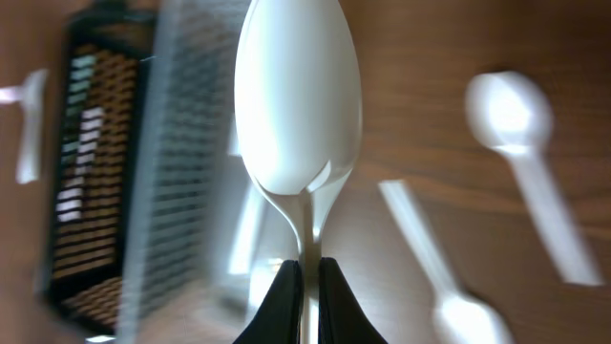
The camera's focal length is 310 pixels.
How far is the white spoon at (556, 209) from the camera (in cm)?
22.7
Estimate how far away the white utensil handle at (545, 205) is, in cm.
22.2
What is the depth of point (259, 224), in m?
0.313
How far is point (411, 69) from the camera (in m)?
0.263
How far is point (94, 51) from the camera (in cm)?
29.9
